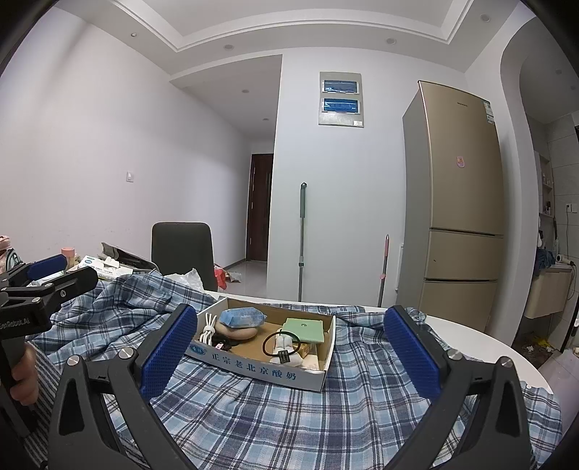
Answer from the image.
I'd like to know the distance between pixel <290, 184> and pixel <219, 378>. (in meters) A rough figure will do. Number only.
Answer: 1.39
Between pixel <107, 273> and pixel <349, 109>, how much farther out is the latter (meters)? A rough figure will do. Number only.
Answer: 0.92
is pixel <451, 226> nearer to camera compared to pixel <300, 293>
Yes or no?
Answer: yes
What depth would a depth sensor at the camera report for pixel <290, 184> (meters)? A rough figure will do. Number only.
Answer: 1.52
Camera-to-pixel <219, 378> range (meters)? A rough figure will do. Number only.
Answer: 0.26
Tell me how far it is between pixel <214, 365> and pixel <107, 273>. (in meters) A rough figure will do. Number only.
Answer: 0.42
